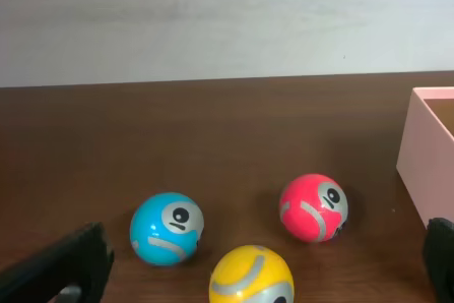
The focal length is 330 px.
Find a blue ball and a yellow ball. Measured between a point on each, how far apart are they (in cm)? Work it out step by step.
Blue ball: pixel (166, 228), depth ≈ 24.9 cm
Yellow ball: pixel (252, 279), depth ≈ 20.8 cm
Difference across the image ≈ 7.0 cm
Depth difference = 24.9 − 20.8 = 4.1 cm
Distance = √(difference across the image² + depth difference²) = √(7.0² + 4.1²) = 8.1 cm
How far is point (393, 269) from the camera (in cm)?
27.4
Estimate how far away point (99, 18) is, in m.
0.565
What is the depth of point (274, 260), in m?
0.222
